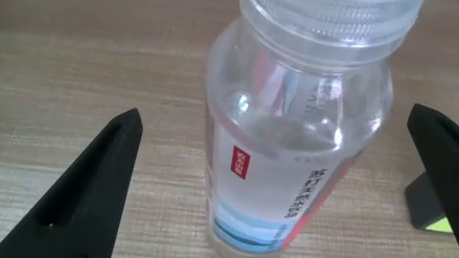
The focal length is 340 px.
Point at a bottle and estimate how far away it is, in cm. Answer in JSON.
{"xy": [300, 79], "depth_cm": 8.4}
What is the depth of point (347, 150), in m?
0.098
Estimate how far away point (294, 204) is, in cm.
12.2
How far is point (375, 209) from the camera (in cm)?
25.8
